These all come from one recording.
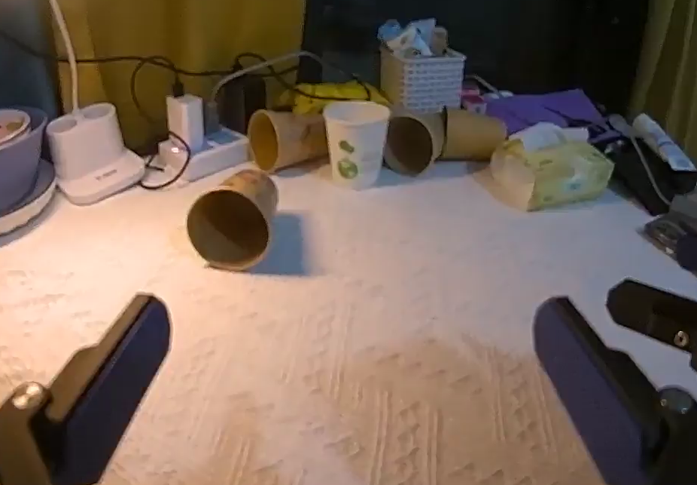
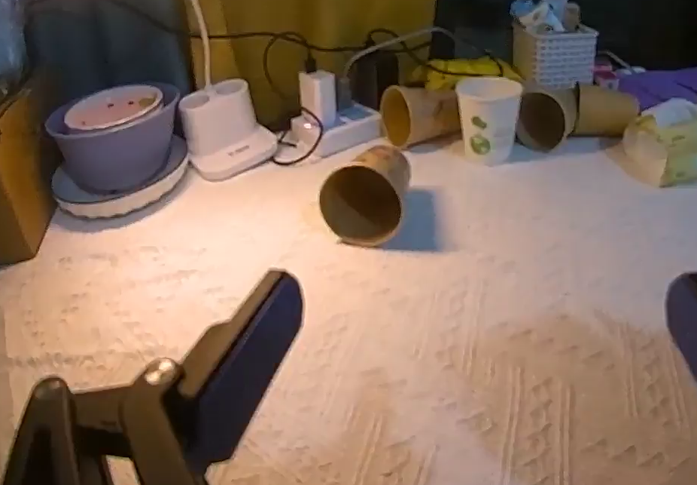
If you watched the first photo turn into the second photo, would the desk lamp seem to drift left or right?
right
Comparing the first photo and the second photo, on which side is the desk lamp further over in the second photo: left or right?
right
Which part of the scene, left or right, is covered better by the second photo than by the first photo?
left
